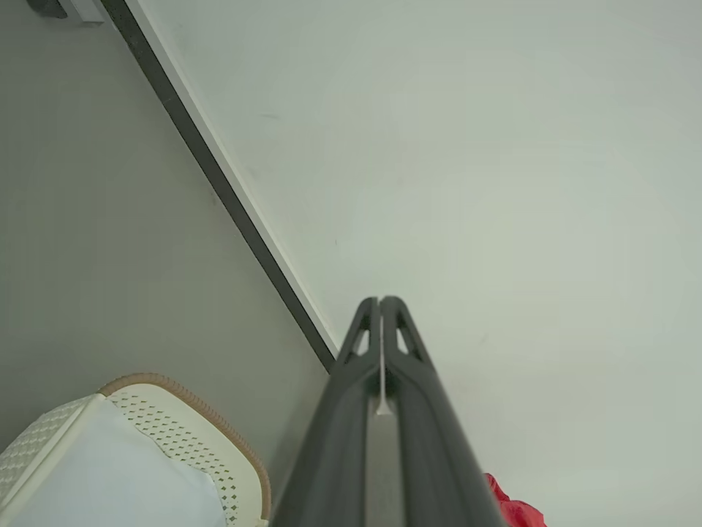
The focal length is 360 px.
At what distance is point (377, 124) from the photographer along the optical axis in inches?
26.04

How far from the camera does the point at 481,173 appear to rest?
2.179 ft

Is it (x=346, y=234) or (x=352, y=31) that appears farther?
(x=346, y=234)

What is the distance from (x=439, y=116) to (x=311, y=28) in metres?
0.262

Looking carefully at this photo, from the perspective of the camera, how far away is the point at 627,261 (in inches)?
26.82

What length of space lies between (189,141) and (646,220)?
91.2 centimetres

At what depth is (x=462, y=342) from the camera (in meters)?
0.864

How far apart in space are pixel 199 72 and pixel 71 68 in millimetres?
198

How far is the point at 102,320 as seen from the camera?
0.507 meters

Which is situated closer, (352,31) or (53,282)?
(53,282)

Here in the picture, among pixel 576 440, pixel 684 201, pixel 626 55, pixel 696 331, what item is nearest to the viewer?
pixel 626 55

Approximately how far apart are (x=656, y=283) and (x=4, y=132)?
111.9 cm

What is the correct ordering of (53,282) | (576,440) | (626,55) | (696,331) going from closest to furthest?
(53,282) → (626,55) → (696,331) → (576,440)

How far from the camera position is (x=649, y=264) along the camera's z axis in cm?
67.3

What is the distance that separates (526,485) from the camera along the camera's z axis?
1.100 m

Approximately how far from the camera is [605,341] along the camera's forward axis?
0.778m

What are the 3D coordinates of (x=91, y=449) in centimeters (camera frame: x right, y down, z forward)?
(-29.5, 21.1, 40.2)

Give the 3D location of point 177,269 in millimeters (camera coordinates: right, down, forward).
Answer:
(-308, 12, 651)

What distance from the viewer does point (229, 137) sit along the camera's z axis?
2.414ft

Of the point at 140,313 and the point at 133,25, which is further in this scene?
the point at 133,25

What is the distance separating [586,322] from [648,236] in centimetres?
22.6

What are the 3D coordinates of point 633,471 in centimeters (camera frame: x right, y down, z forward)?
(85.4, 62.7, 96.8)

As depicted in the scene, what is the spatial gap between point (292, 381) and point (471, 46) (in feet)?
2.536
